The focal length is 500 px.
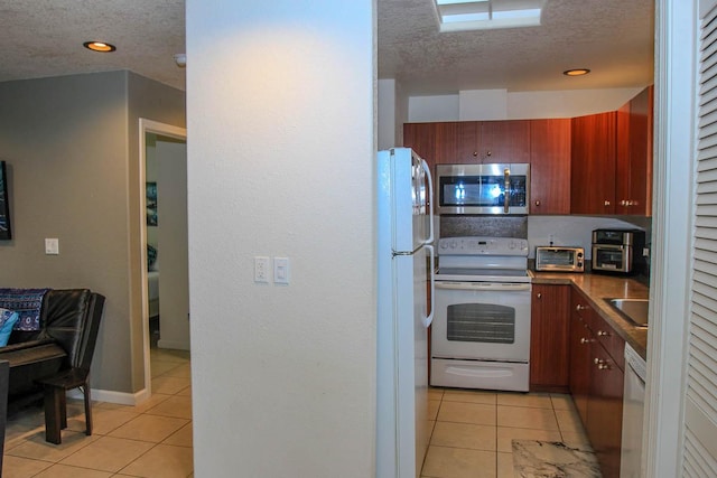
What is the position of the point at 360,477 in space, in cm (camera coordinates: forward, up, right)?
(211, -100, 1)

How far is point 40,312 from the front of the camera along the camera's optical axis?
139 inches

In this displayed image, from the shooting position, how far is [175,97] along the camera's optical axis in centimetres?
405

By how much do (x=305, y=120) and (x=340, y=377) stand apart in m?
1.09

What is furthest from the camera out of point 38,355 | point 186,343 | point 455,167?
point 186,343

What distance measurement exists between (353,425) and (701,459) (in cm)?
123

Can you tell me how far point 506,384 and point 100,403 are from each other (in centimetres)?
304

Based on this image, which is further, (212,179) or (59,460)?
(59,460)

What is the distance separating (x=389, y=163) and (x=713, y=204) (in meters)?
1.28

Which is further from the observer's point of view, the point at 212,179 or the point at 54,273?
the point at 54,273

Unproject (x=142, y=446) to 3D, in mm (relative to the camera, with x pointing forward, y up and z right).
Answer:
(3051, -1259, -1310)

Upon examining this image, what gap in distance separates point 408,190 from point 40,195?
3.05m

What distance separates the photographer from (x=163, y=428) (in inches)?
129

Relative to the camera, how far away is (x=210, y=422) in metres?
2.31

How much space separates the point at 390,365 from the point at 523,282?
1796mm

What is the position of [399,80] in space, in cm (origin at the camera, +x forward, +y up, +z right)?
(387, 122, 31)

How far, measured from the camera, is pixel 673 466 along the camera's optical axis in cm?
149

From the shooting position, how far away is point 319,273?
6.93 feet

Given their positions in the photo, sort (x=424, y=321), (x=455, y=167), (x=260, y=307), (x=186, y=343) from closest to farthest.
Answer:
(x=260, y=307) → (x=424, y=321) → (x=455, y=167) → (x=186, y=343)

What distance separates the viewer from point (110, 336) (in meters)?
3.71

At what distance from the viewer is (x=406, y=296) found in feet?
7.68

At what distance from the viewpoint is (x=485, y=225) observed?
4.45 meters

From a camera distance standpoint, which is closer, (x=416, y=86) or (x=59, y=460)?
(x=59, y=460)
